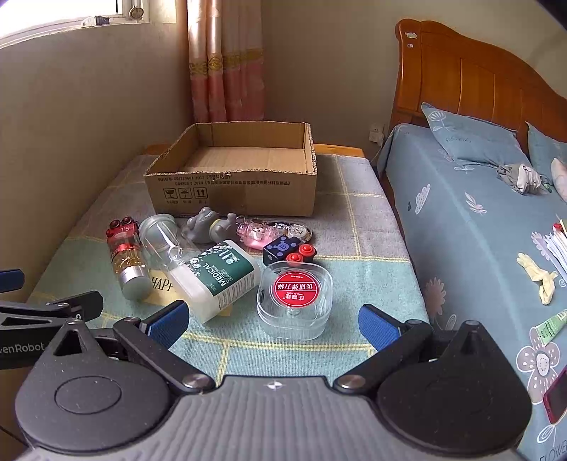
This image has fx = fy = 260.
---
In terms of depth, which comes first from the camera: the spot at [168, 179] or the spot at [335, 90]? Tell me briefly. the spot at [168, 179]
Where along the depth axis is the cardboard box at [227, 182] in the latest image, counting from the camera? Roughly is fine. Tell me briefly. 0.36 metres from the camera.
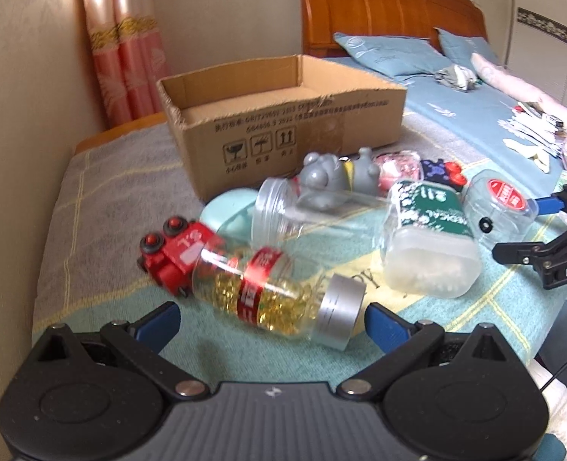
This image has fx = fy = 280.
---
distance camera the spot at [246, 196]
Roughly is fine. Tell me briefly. Roughly 0.22 metres from the viewpoint.
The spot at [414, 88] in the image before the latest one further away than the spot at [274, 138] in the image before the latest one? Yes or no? Yes
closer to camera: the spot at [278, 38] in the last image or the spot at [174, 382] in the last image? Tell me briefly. Looks like the spot at [174, 382] in the last image.
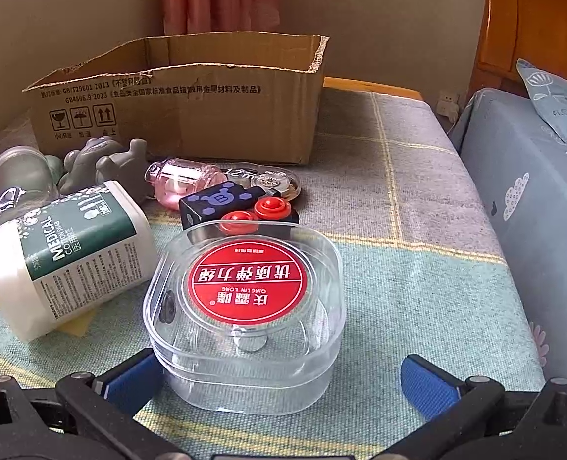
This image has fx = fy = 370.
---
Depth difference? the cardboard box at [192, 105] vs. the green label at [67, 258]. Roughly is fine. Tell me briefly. Estimated 0.11 metres.
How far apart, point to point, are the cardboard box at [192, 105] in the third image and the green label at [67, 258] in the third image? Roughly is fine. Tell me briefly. I'd say 0.15 metres.
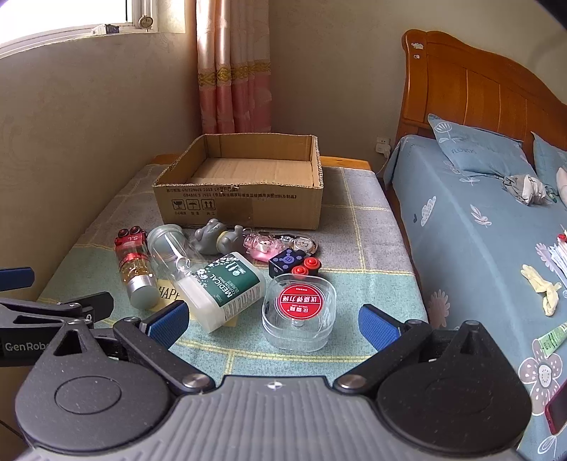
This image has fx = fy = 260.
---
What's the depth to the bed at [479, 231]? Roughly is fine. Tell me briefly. 0.59 metres.
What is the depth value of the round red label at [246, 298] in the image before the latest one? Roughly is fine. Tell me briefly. Its depth is about 0.12 metres.
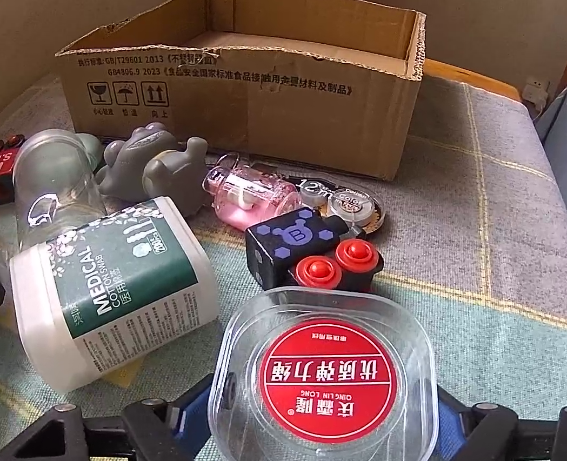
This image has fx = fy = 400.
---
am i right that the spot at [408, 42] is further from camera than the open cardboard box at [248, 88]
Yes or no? Yes
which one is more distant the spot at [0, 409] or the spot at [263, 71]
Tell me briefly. the spot at [263, 71]
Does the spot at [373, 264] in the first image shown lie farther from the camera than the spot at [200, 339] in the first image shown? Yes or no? Yes
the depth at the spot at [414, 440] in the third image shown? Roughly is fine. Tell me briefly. The camera is 0.06 metres from the spot at [414, 440] in the third image shown.
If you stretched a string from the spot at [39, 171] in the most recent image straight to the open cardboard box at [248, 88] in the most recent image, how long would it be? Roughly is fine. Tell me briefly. Best guess: 0.13 metres.
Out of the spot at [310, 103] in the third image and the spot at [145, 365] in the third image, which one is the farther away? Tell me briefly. The spot at [310, 103] in the third image, I'd say.
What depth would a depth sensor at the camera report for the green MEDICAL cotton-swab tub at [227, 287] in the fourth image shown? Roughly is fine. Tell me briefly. Roughly 0.27 metres from the viewpoint.
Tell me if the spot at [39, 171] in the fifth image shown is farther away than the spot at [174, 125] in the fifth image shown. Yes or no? No
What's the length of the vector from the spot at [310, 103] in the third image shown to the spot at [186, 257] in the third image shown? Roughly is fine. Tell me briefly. Close to 0.16 metres.
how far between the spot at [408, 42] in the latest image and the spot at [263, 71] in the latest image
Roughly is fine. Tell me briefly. ~0.26 metres
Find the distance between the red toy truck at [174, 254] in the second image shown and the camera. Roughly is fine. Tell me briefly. Approximately 0.18 metres.
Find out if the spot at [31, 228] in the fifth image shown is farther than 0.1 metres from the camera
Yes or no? Yes
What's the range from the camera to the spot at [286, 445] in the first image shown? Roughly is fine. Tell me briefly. I'd estimate 0.04 metres.
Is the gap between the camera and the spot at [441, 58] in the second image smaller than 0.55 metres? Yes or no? No
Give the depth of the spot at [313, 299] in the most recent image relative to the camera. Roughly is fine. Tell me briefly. Maybe 0.13 metres.
